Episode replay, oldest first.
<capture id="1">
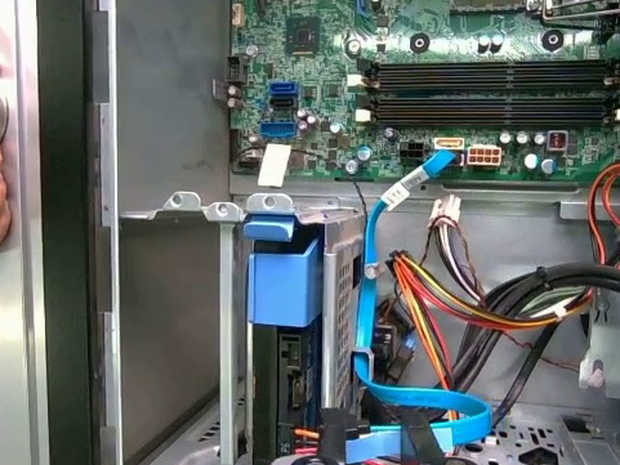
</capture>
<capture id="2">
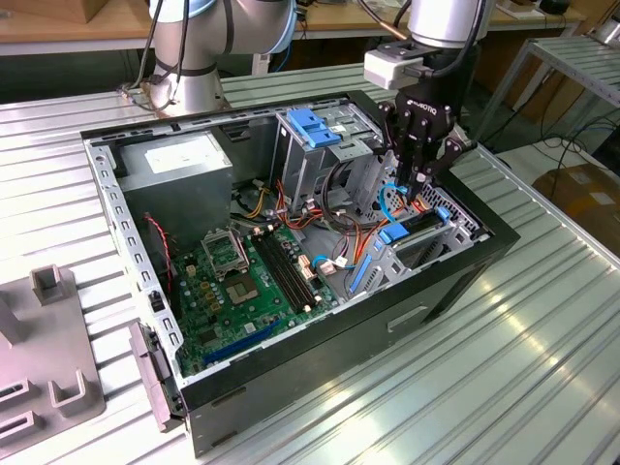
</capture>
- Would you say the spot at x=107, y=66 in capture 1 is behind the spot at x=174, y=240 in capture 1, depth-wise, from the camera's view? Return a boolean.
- False
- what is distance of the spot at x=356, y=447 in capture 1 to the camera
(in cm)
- 15.3 cm
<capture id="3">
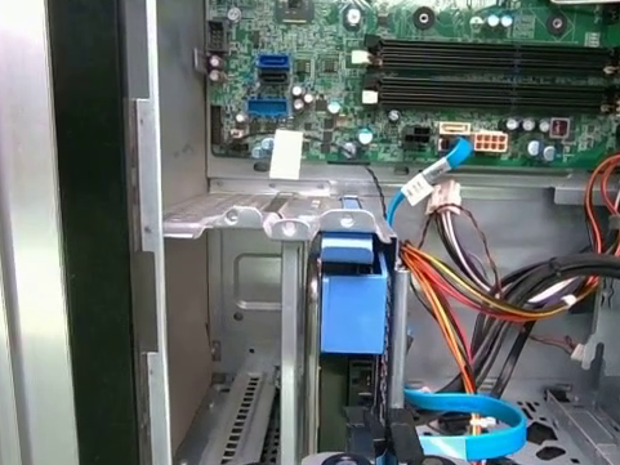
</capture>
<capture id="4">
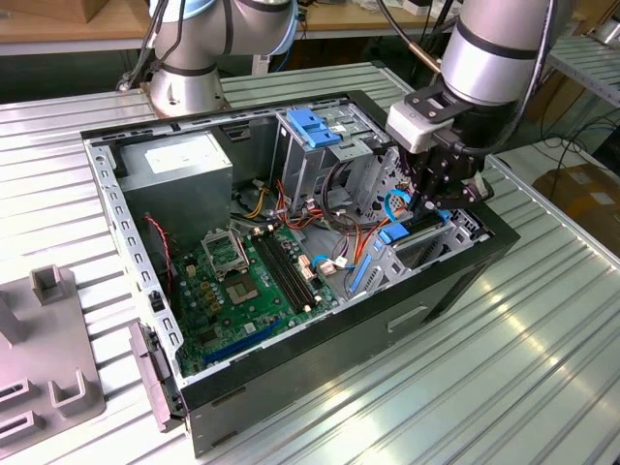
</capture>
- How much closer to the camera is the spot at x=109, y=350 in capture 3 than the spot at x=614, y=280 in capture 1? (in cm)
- 7.0 cm
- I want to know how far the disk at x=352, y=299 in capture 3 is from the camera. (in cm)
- 16.5 cm
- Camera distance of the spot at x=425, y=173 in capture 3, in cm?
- 24.6 cm
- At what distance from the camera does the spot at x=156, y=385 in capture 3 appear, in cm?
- 16.3 cm
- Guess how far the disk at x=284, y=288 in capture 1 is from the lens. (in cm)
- 18.5 cm
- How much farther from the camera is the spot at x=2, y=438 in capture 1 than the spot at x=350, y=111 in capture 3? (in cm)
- 13.1 cm
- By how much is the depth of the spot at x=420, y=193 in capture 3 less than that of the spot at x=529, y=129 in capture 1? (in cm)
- 3.8 cm
